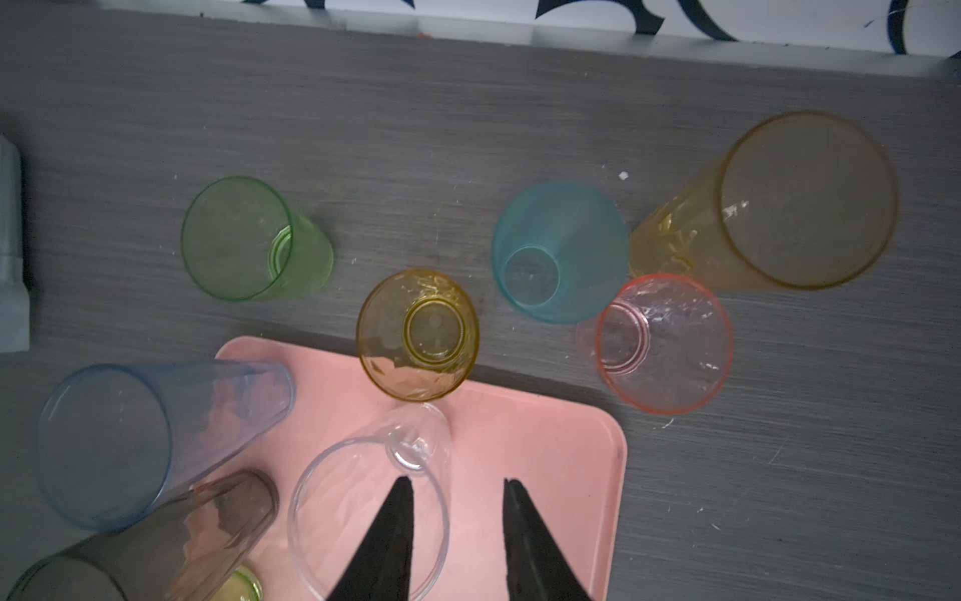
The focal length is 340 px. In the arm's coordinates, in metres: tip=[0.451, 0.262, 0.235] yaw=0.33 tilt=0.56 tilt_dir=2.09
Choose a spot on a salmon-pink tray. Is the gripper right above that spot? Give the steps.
Salmon-pink tray: at (545, 441)
Spot straight below the gripper: (484, 384)
Error right in the picture ≈ 0.054 m
Error up in the picture ≈ -0.048 m
Picture right, in the arm's axes = (cos(yaw), sin(yaw)) = (cos(0.33), sin(0.33)) = (0.946, 0.324)
Picture up, in the arm's axes = (-sin(yaw), cos(yaw)) = (-0.324, 0.946)
Move = error right × picture right + error up × picture up = 0.054 × (0.946, 0.324) + (-0.048) × (-0.324, 0.946) = (0.067, -0.028) m
Target = tip + move = (0.451, 0.262) + (0.067, -0.028) = (0.518, 0.234) m
Distance to move = √(0.067² + (-0.028)²) = 0.073 m
Lined up (within 0.02 m)? 0.073 ≥ 0.02, so no
